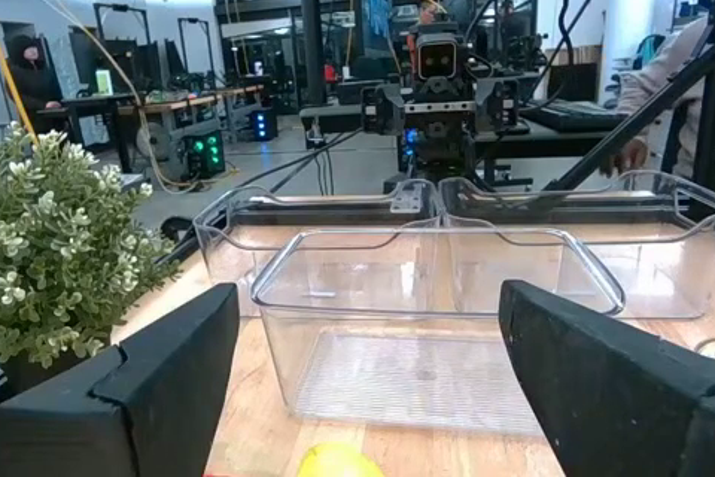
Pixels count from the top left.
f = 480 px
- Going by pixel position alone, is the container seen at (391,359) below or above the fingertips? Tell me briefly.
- In the picture, the container seen at (391,359) is below the fingertips.
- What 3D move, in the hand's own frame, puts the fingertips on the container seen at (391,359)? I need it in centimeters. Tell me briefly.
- You'd move 4.6 cm to the right, 20.4 cm down and 25.0 cm forward.
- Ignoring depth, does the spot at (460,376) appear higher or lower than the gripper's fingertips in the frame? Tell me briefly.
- The spot at (460,376) is lower in the frame.
